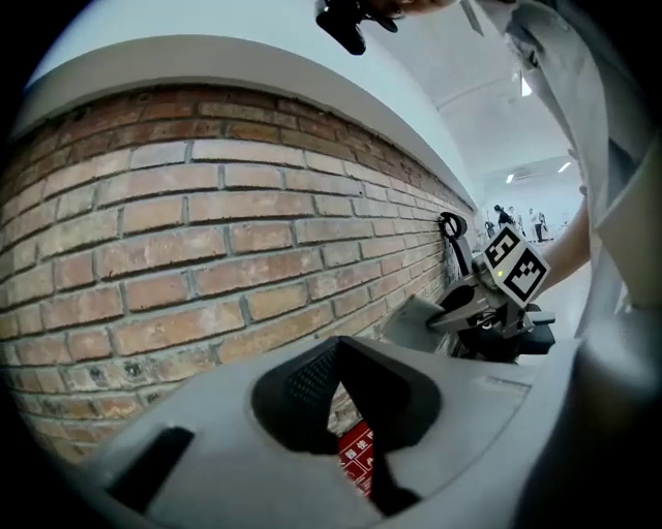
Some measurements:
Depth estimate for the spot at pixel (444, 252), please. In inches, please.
around 32.8 in
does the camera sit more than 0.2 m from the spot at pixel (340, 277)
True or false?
true
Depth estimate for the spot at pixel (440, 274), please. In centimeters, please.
around 75.5 cm
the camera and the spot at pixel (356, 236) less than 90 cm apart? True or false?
true
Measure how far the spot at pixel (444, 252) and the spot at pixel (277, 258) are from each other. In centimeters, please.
around 95.5 cm
